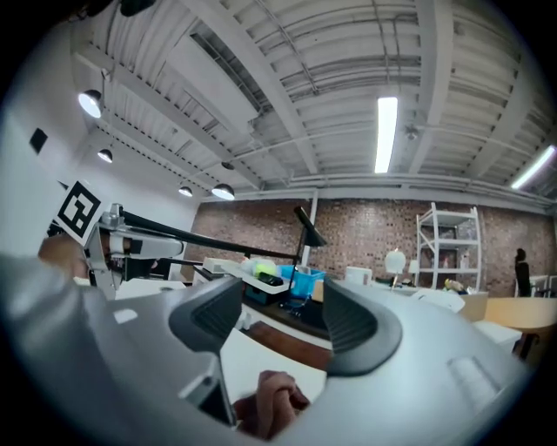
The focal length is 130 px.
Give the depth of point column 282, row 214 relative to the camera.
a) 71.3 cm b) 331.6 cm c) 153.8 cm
b

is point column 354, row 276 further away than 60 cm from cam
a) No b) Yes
b

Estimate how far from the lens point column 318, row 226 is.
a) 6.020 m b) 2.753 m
b

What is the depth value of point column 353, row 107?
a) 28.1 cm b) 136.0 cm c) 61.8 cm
b

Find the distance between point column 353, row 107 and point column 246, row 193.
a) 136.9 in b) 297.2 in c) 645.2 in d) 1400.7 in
a

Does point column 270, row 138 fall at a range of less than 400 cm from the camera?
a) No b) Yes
b

